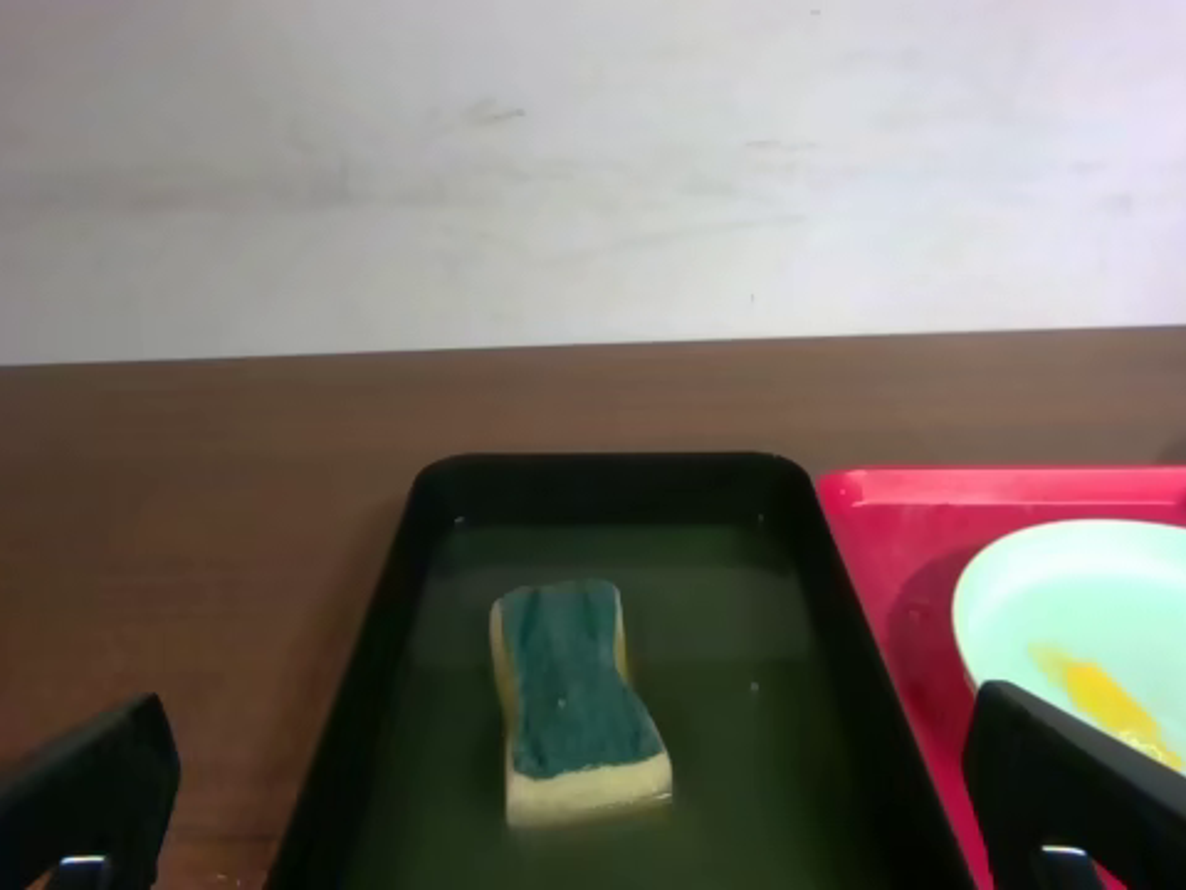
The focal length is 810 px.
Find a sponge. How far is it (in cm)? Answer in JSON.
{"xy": [586, 752], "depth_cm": 25.8}
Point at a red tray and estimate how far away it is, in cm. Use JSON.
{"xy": [915, 517], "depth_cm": 41.2}
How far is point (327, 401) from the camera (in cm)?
55.5
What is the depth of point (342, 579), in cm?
38.7
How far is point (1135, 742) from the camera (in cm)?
28.6
